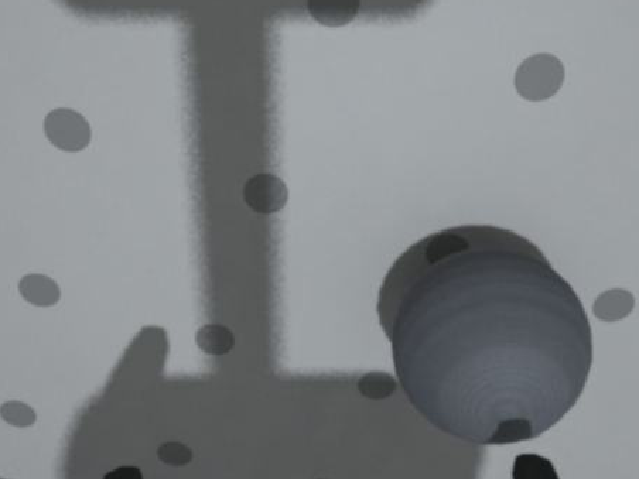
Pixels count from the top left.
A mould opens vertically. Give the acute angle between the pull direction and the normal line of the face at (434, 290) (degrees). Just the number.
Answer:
83
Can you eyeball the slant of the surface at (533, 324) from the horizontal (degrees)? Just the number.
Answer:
50
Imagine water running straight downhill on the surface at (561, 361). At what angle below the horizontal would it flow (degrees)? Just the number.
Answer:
39
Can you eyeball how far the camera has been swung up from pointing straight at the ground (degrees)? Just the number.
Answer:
31
